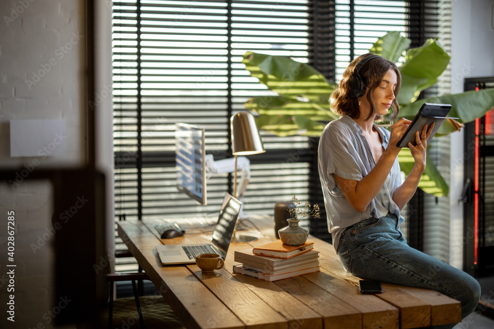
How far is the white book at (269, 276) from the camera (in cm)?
170.4
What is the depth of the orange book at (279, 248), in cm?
171.7
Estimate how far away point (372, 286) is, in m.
1.541
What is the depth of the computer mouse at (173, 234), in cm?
245.7
